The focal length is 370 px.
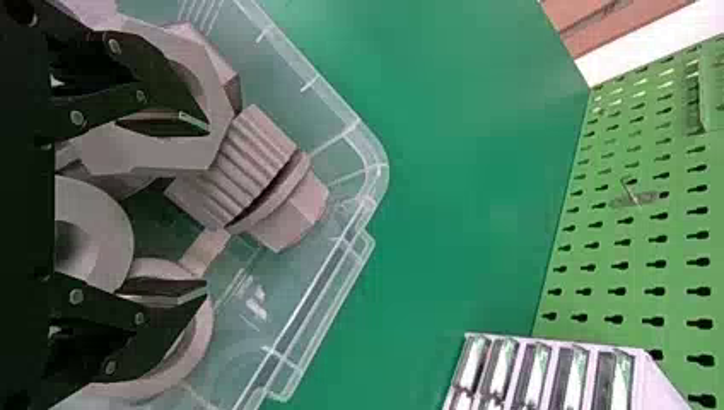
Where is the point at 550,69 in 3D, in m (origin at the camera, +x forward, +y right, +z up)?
(0.889, 0.454, 0.339)

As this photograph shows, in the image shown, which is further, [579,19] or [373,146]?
[579,19]

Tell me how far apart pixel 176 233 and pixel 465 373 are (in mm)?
385

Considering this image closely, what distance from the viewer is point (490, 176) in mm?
655

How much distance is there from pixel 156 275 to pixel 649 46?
154.8 cm

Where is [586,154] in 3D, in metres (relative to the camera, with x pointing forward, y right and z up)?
(0.847, 0.516, 0.125)

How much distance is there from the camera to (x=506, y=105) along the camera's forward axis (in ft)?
2.410

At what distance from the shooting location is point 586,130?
90.4 centimetres

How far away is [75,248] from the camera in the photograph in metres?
0.233

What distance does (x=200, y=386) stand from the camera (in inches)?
10.24

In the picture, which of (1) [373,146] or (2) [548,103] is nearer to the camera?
(1) [373,146]

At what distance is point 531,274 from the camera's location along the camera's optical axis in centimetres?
67.0

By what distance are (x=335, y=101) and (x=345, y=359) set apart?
287mm

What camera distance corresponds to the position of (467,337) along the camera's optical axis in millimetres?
535

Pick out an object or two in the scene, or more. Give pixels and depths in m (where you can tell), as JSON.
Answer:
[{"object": "green table", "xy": [461, 171], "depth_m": 0.608}, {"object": "clear bin", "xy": [381, 171]}]

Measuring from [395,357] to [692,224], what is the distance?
20.25 inches

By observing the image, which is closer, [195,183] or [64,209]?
[64,209]

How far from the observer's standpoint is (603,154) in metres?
0.809
